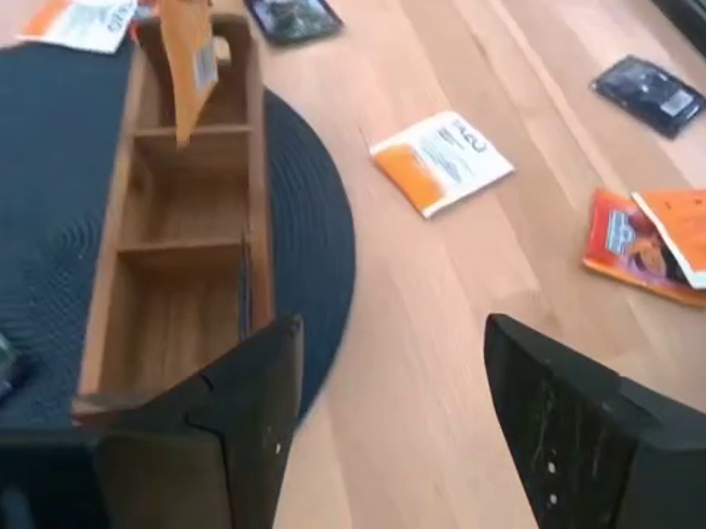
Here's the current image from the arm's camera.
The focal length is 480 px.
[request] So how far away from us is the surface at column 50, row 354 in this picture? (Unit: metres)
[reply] 0.250
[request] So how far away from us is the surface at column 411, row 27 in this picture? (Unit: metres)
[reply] 0.407
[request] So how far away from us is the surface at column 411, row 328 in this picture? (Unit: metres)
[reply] 0.269
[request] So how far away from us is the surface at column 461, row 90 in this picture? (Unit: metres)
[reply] 0.370
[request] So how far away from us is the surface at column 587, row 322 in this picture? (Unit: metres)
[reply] 0.276
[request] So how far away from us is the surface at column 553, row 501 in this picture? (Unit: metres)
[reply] 0.078
